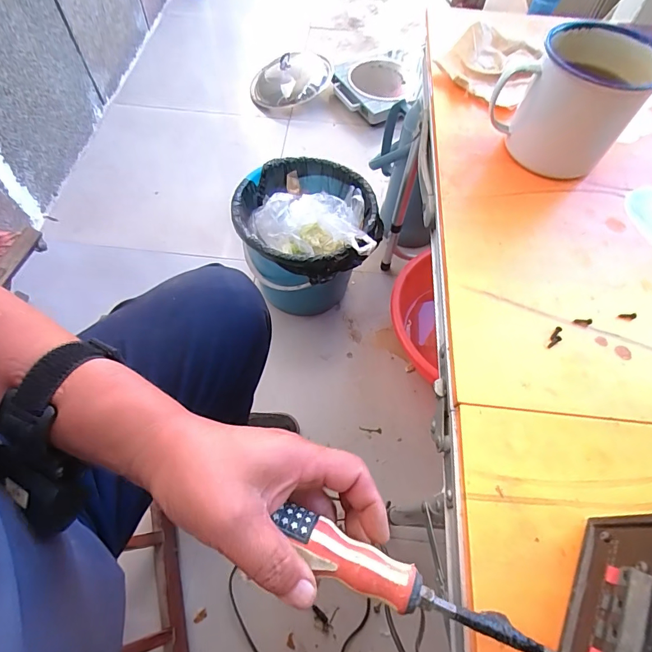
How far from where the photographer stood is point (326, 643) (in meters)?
0.644

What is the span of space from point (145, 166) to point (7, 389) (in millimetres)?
1160

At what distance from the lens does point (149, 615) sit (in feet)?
2.088

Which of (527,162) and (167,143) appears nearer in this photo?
(527,162)

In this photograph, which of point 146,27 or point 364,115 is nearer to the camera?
point 364,115

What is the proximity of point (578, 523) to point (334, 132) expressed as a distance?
3.957 ft

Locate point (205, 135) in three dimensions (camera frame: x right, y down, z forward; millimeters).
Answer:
(-357, -561, 1186)

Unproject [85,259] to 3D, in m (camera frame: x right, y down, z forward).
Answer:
(-0.639, -0.175, 1.050)

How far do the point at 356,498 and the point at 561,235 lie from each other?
305 mm

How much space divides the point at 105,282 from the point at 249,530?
1.095 metres

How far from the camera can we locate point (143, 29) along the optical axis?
4.799 feet

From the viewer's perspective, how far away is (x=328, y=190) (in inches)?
34.33

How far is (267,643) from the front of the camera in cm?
64.0

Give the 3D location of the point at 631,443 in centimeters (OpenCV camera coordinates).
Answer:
(21.3, 8.2, 28.6)

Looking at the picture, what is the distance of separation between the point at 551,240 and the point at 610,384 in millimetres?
139

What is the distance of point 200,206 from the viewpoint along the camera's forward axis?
1.141 meters

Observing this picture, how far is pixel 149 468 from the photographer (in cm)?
22.0

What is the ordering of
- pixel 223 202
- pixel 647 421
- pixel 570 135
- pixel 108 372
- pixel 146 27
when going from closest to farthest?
pixel 108 372
pixel 647 421
pixel 570 135
pixel 223 202
pixel 146 27

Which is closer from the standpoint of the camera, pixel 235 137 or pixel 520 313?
pixel 520 313

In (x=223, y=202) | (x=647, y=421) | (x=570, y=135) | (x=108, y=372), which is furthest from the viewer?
(x=223, y=202)

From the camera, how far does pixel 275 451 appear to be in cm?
22.6

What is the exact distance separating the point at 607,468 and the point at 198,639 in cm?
67.1

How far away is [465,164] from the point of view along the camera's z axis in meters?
0.421
